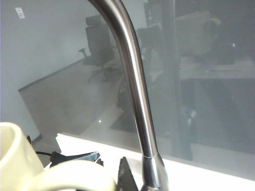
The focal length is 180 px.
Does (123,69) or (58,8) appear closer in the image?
(123,69)

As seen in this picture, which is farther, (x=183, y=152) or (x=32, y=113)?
(x=32, y=113)

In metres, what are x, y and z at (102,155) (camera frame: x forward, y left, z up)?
(0.423, 0.062, -0.140)

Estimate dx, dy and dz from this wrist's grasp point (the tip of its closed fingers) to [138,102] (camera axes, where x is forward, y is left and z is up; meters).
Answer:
(0.136, -0.020, 0.027)

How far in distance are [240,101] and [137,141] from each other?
208mm

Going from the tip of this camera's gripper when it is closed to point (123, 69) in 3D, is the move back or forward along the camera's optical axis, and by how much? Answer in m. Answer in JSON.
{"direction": "forward", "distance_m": 0.125}

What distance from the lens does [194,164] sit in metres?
0.339

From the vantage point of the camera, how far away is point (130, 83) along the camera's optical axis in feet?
0.732

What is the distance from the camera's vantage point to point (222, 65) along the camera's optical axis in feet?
0.771

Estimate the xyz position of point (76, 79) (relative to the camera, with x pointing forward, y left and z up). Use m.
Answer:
(0.376, 0.109, 0.032)

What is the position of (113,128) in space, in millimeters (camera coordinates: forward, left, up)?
(395, 36, -74)

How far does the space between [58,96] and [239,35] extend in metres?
0.380

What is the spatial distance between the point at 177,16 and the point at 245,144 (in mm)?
213

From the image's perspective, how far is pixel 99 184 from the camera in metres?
0.079

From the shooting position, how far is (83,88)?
14.98 inches

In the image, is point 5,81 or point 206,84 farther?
point 5,81

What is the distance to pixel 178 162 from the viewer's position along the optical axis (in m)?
0.358

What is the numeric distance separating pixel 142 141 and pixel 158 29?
0.523ft

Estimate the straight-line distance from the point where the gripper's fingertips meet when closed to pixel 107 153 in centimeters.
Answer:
34.4

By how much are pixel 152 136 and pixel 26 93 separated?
0.396 meters

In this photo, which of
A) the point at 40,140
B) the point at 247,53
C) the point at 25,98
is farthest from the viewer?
the point at 40,140

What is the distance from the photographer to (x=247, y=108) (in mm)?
247

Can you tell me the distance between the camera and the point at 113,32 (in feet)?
0.636

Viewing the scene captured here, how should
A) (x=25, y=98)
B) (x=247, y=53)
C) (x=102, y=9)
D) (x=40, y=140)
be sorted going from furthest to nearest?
(x=40, y=140) → (x=25, y=98) → (x=247, y=53) → (x=102, y=9)

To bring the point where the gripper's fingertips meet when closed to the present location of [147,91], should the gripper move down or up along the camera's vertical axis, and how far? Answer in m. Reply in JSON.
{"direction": "up", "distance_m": 0.041}

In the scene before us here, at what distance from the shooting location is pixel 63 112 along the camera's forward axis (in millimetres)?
455

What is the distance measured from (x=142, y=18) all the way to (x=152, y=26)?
0.019 metres
